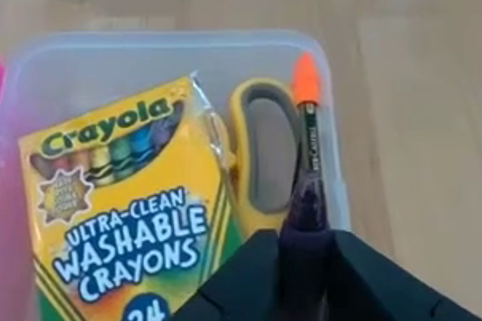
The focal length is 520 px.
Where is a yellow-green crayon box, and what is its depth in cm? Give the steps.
Position in the image: (136, 233)
Opposite edges: (33, 241), (230, 196)
Size in pixels = sqrt((230 - 33)^2 + (241 - 196)^2) = 202 px
True size ≈ 7.2 cm
Distance from the camera = focal length * true size / size in pixels = 520 * 7.2 / 202 = 18.5 cm
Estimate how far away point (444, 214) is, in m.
0.221
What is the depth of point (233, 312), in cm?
6.9
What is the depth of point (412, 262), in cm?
21.0
